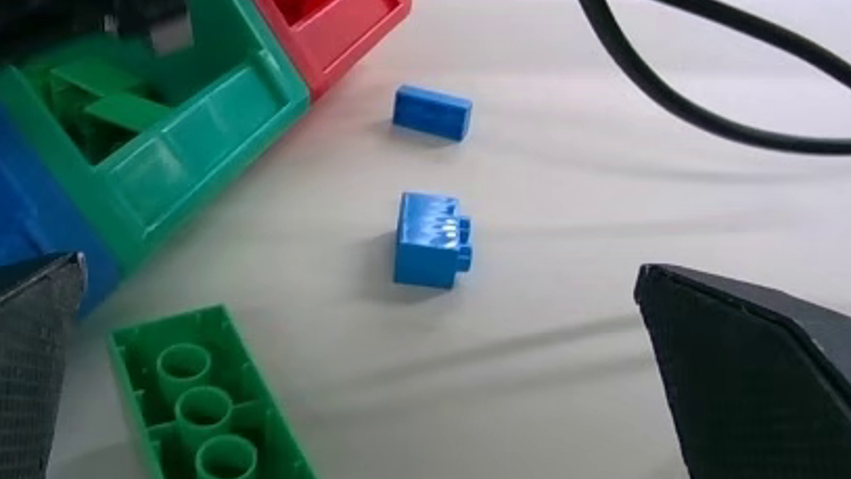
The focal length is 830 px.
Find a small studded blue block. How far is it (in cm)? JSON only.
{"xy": [433, 247], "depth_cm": 24.7}
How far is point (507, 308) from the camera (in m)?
0.249
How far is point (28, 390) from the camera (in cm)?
8.2
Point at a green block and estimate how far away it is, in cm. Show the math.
Location: (228, 467)
Opposite edges: (140, 445), (272, 398)
Span in pixels = √((272 − 140)² + (445 − 398)²) = 140 px
Physical span ≈ 3.0 cm
Depth = focal length × physical span ÷ span in pixels = 830 × 3.0 ÷ 140 = 17.8 cm
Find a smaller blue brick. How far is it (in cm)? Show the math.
Location: (442, 116)
Opposite edges: (396, 103), (469, 122)
Span in pixels = √((469 − 396)² + (122 − 103)²) = 75 px
Physical span ≈ 3.0 cm
Depth = focal length × physical span ÷ span in pixels = 830 × 3.0 ÷ 75 = 33.2 cm
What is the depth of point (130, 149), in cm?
22.8
